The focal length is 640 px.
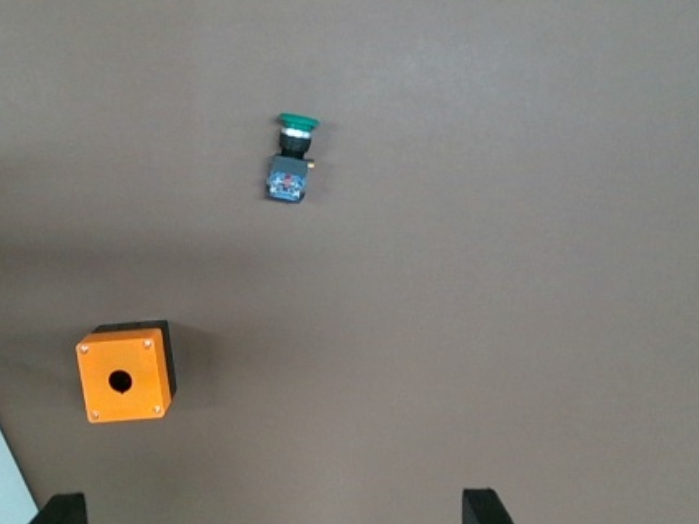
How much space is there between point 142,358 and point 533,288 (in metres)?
0.385

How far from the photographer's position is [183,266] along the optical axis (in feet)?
2.030

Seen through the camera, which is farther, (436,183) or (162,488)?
(162,488)

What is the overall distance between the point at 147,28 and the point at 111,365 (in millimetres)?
310

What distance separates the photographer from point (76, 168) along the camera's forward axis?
1.950ft

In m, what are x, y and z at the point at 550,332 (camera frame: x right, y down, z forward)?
(0.203, 0.072, 0.654)

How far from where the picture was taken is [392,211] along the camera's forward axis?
0.621 m

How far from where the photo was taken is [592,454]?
2.241ft

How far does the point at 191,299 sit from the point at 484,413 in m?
0.323

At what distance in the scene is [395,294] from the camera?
637 mm

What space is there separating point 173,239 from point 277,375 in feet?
0.565

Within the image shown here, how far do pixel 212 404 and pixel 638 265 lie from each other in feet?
1.484

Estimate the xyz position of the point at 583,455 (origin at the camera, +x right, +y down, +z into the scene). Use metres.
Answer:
(0.247, 0.206, 0.683)

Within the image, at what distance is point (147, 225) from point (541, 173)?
1.262ft

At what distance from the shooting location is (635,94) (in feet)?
2.013

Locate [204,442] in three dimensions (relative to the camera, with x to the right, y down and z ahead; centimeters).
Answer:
(-15.1, 18.9, 65.5)

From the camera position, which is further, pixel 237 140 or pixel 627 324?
pixel 627 324

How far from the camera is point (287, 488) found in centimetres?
67.1

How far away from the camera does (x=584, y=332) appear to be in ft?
2.154

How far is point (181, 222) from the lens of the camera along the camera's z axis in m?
0.610
